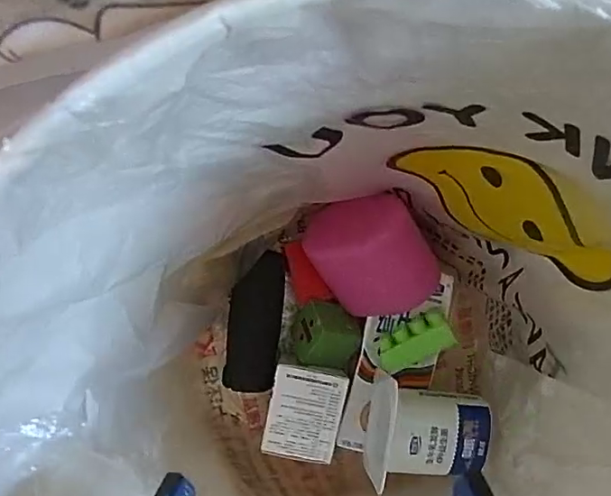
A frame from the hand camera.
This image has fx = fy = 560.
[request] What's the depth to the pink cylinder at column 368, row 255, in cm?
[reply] Close to 27.3cm.
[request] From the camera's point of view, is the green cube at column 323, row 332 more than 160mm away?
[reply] Yes.
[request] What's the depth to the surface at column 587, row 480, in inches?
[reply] 7.5in or so.
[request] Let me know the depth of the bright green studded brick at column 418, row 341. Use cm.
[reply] About 28.7cm.
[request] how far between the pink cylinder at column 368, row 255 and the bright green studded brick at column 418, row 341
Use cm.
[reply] Approximately 5.6cm.
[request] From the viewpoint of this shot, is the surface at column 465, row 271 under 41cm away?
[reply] Yes.
